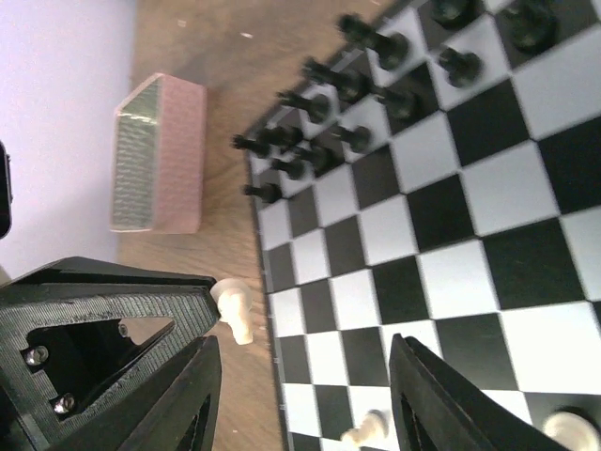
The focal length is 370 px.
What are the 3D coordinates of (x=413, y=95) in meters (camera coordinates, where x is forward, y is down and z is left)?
(0.187, -0.067, -0.059)

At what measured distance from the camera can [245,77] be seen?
35.1 cm

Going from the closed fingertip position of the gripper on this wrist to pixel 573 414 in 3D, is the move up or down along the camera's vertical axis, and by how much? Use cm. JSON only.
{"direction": "down", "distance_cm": 3.4}

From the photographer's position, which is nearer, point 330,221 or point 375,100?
point 375,100

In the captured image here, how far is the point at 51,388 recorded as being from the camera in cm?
13.1

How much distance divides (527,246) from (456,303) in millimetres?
40

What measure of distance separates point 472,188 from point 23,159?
27.46 inches

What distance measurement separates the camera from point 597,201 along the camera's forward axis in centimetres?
13.1

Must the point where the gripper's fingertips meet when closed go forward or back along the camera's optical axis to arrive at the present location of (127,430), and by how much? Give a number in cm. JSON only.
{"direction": "back", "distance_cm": 4.1}

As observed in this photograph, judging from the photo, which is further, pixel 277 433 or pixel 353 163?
pixel 277 433

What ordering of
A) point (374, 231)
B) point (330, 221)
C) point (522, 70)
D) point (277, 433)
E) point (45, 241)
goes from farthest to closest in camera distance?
point (45, 241) → point (277, 433) → point (330, 221) → point (374, 231) → point (522, 70)

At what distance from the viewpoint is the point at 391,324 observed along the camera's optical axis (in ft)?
0.635

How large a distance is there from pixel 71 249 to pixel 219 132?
0.444m

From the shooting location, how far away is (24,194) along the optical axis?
605mm

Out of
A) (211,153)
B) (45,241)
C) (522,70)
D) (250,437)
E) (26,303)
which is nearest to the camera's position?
(26,303)

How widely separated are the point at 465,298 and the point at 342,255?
0.077m

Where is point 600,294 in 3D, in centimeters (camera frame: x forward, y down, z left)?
(12.9, 2.5, -10.7)

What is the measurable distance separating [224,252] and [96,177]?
1.465 ft

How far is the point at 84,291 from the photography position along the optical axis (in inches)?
5.13

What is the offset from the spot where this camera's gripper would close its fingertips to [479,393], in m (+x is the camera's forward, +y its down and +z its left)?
(-0.032, -0.005, -0.030)

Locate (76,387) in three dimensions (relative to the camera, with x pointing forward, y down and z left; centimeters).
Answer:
(14.1, 6.3, 8.7)

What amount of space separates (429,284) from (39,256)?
67.4 cm

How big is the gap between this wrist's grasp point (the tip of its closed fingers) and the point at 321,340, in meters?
0.143

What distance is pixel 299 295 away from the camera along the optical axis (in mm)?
251

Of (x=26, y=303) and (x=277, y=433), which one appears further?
(x=277, y=433)

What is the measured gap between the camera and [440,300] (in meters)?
0.173

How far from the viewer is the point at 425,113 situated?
0.184m
